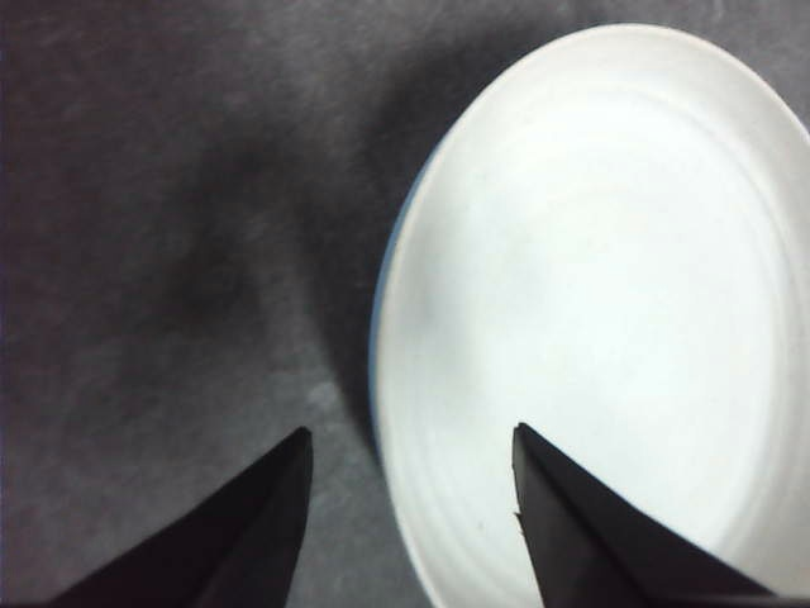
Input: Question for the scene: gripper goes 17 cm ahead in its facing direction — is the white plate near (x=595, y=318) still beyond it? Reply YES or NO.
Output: NO
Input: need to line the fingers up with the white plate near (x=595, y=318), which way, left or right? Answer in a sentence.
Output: The side of the gripper that the white plate near (x=595, y=318) is on is the right.
